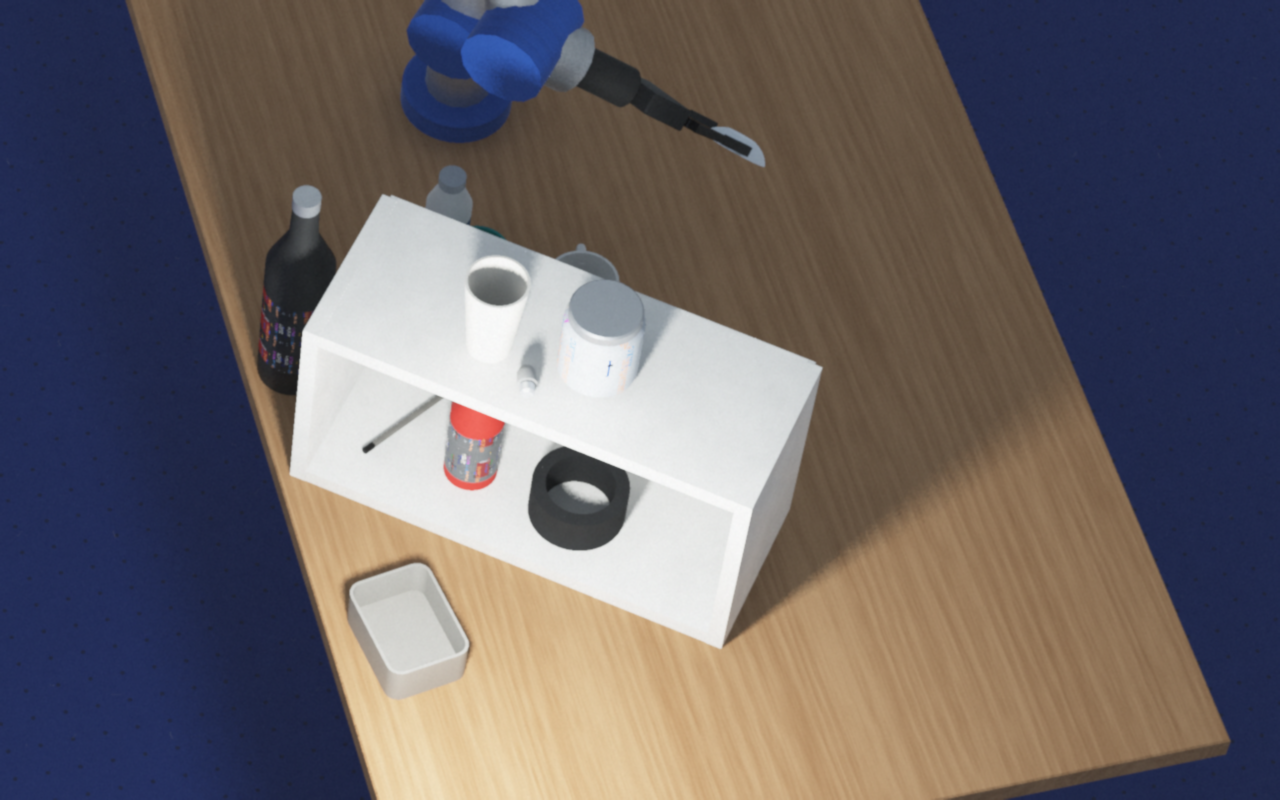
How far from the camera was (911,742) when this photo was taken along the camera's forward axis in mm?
5368

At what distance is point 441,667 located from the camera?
5.314m

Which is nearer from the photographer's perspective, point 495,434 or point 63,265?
point 495,434

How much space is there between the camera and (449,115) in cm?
575.7

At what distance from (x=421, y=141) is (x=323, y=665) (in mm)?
870

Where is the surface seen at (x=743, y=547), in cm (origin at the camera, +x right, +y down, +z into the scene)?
(10.7, 15.2, 525.9)

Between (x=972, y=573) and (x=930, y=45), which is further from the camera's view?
(x=930, y=45)

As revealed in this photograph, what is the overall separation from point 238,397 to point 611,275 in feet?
3.764

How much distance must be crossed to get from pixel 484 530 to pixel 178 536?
109.0cm

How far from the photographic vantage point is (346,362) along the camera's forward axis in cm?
545.6

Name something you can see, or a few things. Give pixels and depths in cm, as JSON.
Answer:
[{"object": "tray", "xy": [407, 631], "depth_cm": 537.8}, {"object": "plug", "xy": [526, 380], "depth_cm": 524.9}]

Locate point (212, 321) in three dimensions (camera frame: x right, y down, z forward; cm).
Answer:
(-55.9, -10.3, 665.9)

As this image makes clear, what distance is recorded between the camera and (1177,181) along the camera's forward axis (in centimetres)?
697.8

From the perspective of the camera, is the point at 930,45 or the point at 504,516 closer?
the point at 504,516

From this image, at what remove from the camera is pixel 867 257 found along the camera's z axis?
18.853 ft

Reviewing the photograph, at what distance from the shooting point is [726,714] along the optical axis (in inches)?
211.15

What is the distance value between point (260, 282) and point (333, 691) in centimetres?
86.5

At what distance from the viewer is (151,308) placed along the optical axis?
6661mm
